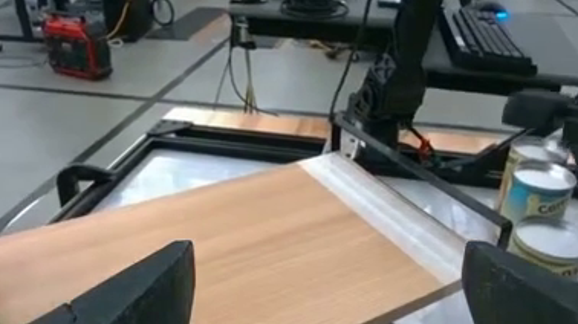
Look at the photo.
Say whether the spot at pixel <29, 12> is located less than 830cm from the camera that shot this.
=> Yep.
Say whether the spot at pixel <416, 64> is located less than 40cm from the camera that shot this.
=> Nope.
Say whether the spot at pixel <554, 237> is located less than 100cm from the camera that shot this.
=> Yep.
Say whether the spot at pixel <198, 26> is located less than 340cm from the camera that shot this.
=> Nope.
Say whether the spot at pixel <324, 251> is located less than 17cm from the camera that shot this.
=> Nope.
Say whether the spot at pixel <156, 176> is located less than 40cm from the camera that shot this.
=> Nope.
